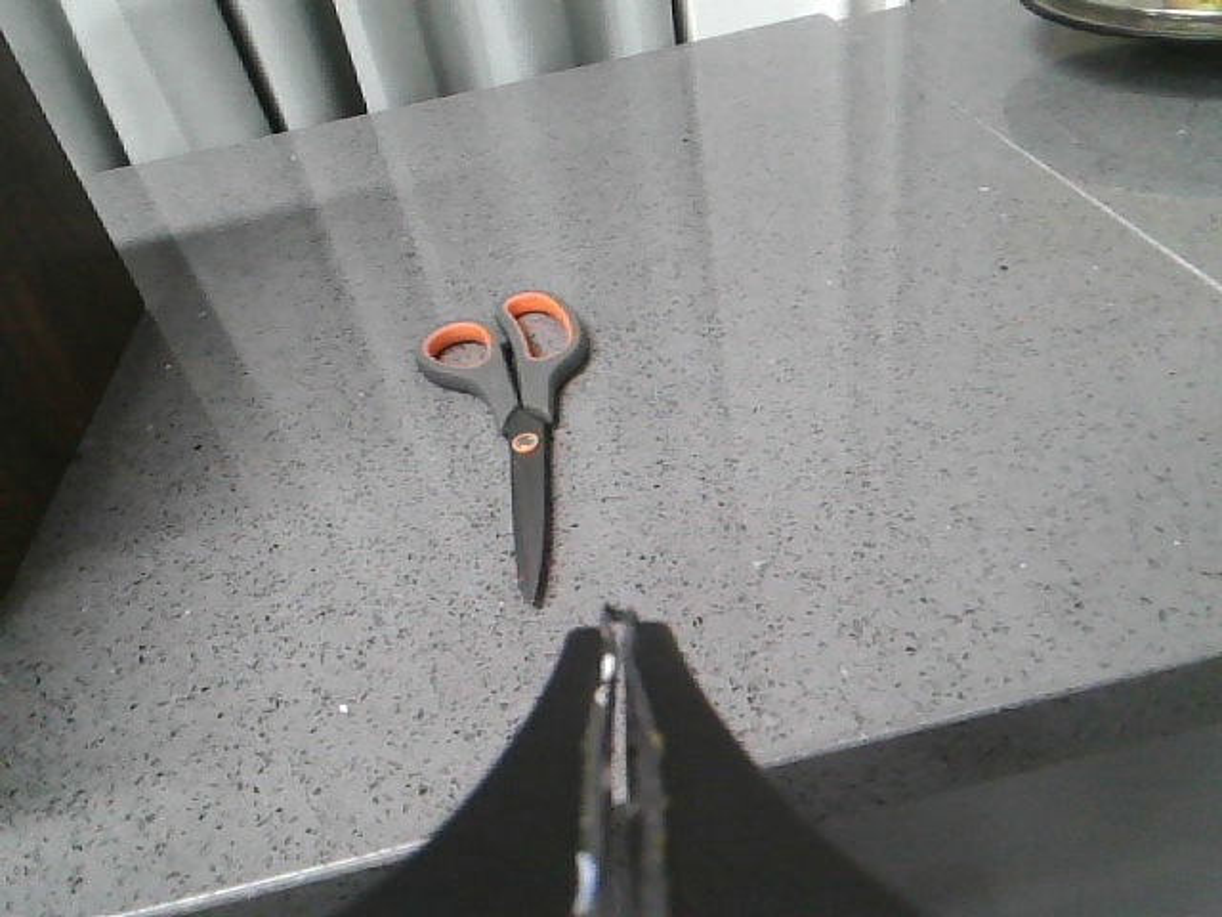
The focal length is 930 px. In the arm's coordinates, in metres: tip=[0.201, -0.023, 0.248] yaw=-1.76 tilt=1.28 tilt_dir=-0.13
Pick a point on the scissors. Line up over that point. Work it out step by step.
Scissors: at (518, 409)
Going straight down, the gripper lands: below the picture
Offset right in the picture ≈ -0.066 m
Offset up in the picture ≈ 0.247 m
Picture right, in the arm's axes = (cos(yaw), sin(yaw)) = (cos(-1.76), sin(-1.76)) = (-0.188, -0.982)
Picture up, in the arm's axes = (-sin(yaw), cos(yaw)) = (0.982, -0.188)
Move = offset right · picture right + offset up · picture up = -0.066 · (-0.188, -0.982) + 0.247 · (0.982, -0.188) = (0.255, 0.018) m
New position = tip + move = (0.201, -0.023) + (0.255, 0.018) = (0.456, -0.005) m
Length of the move = √(0.255² + 0.018²) = 0.256 m
Lined up before the move (within 0.02 m)? 0.256 ≥ 0.02, so no
